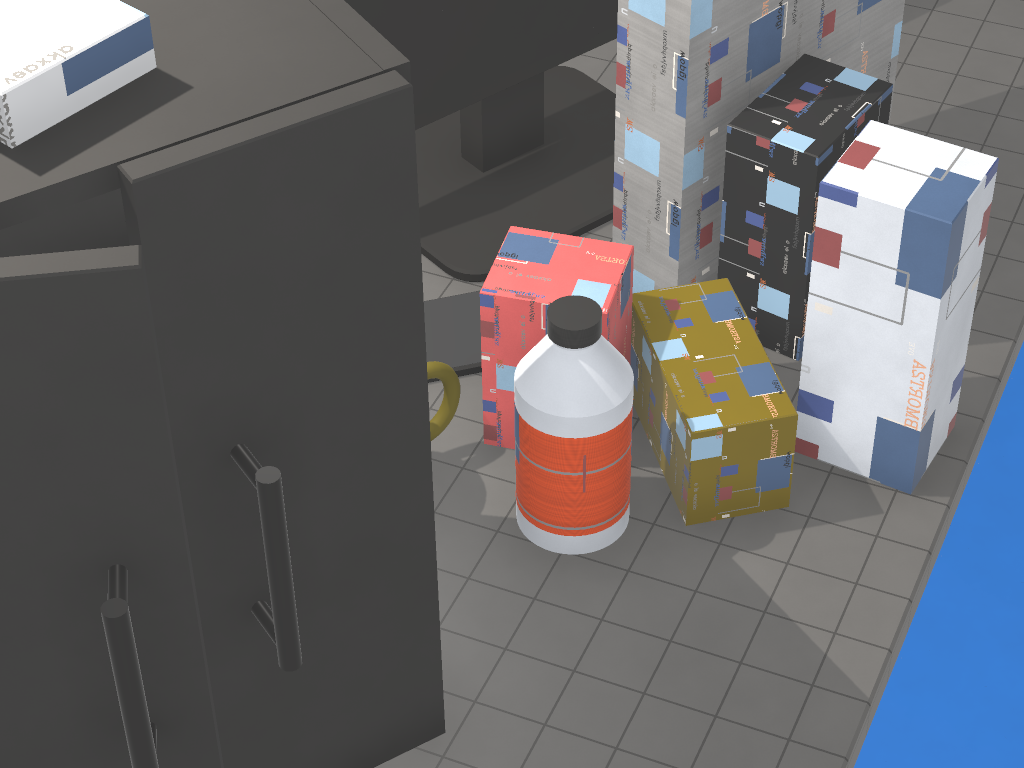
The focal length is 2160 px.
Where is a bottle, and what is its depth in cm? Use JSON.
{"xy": [573, 433], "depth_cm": 118.2}
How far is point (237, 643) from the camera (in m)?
1.011
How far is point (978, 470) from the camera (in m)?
2.347
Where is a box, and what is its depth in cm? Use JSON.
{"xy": [785, 188], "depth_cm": 129.4}
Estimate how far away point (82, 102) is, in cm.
86.0
